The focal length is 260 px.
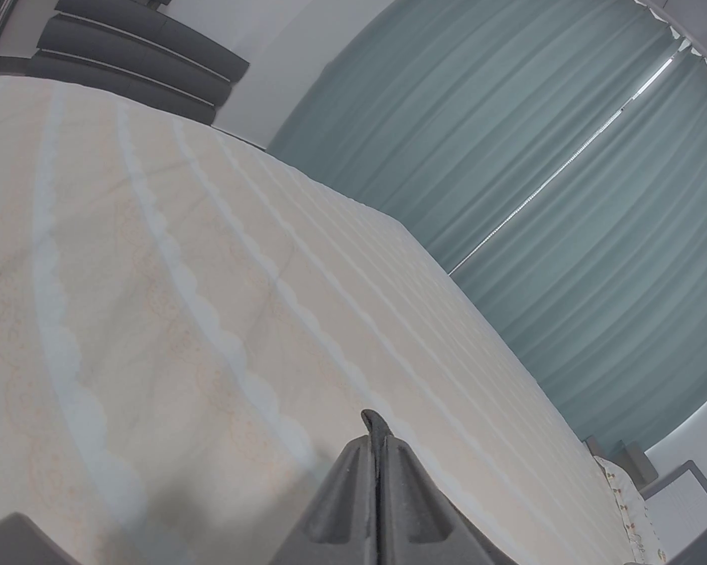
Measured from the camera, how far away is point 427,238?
4.491 feet

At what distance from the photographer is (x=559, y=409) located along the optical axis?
107.5cm

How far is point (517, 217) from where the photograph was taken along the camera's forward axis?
3.774ft

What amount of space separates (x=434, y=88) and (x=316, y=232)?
151.2cm

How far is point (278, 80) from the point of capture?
1.515 metres

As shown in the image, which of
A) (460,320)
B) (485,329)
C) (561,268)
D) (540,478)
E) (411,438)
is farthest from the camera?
(561,268)

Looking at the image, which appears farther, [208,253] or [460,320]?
[460,320]

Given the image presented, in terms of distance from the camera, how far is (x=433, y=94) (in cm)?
130.4

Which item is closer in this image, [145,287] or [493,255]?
[145,287]

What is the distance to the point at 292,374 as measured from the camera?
15.1 centimetres

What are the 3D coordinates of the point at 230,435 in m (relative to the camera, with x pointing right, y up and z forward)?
(-0.056, -0.066, 0.098)

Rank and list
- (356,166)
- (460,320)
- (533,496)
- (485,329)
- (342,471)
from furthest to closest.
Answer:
(356,166) → (485,329) → (460,320) → (533,496) → (342,471)

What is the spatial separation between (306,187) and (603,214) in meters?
1.411

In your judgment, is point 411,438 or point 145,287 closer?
point 145,287

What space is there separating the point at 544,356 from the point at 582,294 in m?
0.381

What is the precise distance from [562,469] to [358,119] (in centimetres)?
191.2

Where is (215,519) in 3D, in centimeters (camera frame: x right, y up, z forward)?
(-5.4, -8.5, 6.7)

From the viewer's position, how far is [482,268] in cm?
124.4

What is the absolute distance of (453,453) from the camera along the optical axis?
0.622ft

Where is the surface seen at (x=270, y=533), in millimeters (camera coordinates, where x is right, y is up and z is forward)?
(-36, -98, 74)

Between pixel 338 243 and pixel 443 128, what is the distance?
1.325 metres

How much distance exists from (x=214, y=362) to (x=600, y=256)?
1560mm

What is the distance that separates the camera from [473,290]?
4.159 feet
